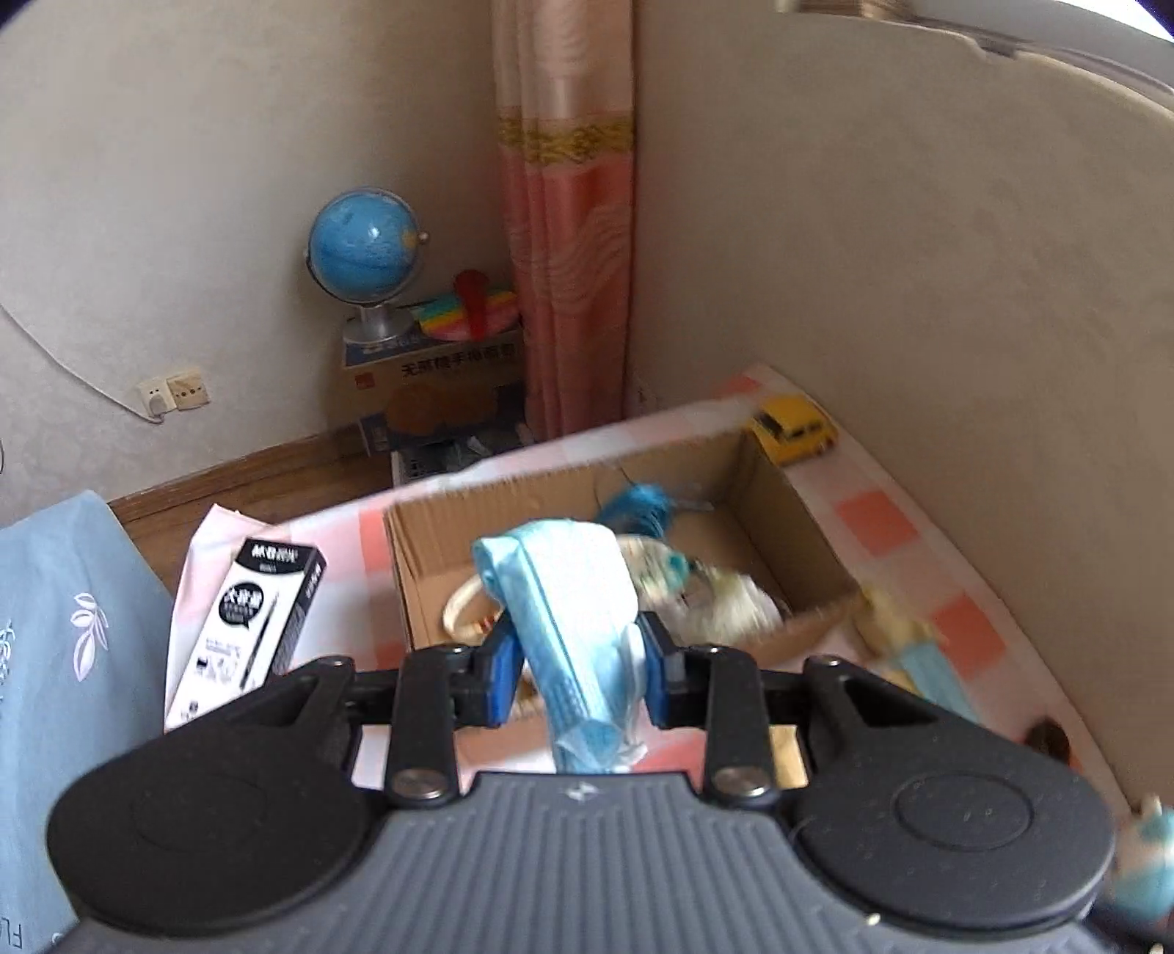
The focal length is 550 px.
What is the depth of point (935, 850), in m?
0.042
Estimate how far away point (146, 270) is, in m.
0.765
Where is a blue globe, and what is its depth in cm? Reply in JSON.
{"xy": [365, 240], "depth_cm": 77.6}
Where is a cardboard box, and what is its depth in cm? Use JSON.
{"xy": [413, 389], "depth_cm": 94.7}
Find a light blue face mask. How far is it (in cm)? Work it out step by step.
Position in the image: (560, 577)
Endpoints: (529, 663), (634, 622)
Size in pixels = √((634 - 529)² + (663 - 622)²) = 113 px
Real size ≈ 2.7 cm
Distance = focal length · real size / size in pixels = 550 · 2.7 / 113 = 13.1 cm
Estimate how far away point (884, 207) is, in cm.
33.3
